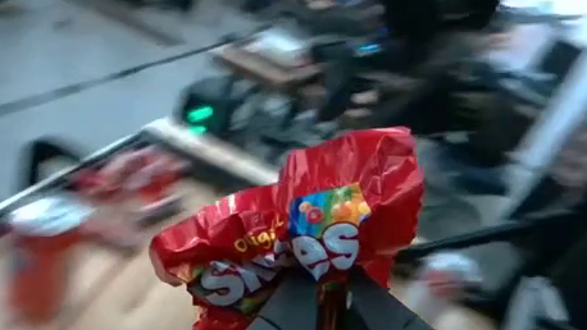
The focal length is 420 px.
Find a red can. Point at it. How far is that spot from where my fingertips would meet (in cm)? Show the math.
Where the fingertips would meet: at (325, 287), depth ≈ 11.0 cm
Red can: at (46, 221), depth ≈ 36.6 cm
Ahead = object depth - fingertip depth = 36.6 - 11.0 = 25.6 cm
Right of the fingertips ≈ -22.3 cm
Down from the fingertips ≈ -1.2 cm
Distance = √(ahead² + right² + down²) = √(25.6² + (-22.3)² + (-1.2)²) = 34.0 cm
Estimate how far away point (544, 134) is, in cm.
368.7
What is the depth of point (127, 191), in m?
0.649
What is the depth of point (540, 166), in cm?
365.7
